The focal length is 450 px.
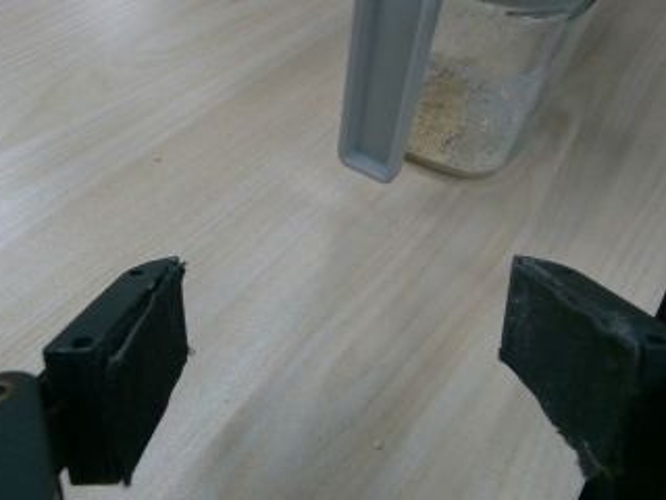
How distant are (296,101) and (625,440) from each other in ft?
0.613

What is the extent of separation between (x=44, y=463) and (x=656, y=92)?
28.1 cm

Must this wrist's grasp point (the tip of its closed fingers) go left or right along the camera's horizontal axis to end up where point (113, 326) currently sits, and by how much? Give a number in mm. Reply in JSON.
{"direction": "left", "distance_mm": 38}

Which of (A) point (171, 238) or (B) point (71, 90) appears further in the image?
(B) point (71, 90)

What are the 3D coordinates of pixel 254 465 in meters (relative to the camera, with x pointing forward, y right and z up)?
(0.118, -0.021, -0.057)

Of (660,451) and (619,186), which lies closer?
(660,451)

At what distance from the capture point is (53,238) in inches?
6.28

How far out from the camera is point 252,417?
0.413 feet

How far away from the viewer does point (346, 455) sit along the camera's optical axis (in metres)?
0.121

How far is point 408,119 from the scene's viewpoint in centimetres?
13.5

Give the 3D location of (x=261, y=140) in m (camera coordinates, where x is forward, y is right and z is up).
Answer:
(0.196, -0.032, 0.048)

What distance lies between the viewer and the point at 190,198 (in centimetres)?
17.4

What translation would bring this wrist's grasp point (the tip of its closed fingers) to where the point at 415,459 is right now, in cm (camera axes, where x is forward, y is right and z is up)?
(0.8, 1.8, -4.8)

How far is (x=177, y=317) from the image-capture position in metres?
0.092

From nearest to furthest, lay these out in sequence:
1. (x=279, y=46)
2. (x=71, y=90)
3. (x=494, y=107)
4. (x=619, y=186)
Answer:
1. (x=494, y=107)
2. (x=619, y=186)
3. (x=71, y=90)
4. (x=279, y=46)

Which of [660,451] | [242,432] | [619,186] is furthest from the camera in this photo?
[619,186]

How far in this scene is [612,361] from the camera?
0.069 metres

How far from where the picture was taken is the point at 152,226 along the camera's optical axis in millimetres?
165

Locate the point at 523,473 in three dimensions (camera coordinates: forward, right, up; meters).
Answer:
(0.121, 0.050, -0.059)

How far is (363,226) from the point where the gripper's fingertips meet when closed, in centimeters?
5.8

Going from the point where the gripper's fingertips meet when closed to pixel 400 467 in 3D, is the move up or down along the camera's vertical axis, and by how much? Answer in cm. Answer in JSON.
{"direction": "down", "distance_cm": 5.0}

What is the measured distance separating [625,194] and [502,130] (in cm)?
6.2

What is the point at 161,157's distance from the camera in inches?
7.37

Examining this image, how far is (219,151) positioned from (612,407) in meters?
0.165

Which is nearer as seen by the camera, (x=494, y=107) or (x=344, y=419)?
(x=344, y=419)

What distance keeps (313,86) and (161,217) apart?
103 mm

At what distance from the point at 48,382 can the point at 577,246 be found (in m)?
0.168
